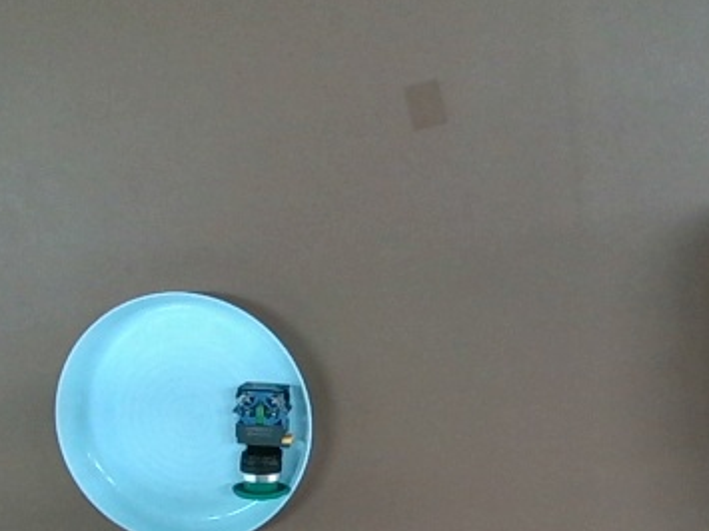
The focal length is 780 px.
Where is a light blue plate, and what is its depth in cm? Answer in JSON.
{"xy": [150, 378], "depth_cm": 55.6}
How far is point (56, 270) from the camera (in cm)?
55.1
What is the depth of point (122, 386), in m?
0.558
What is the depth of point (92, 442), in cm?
56.4
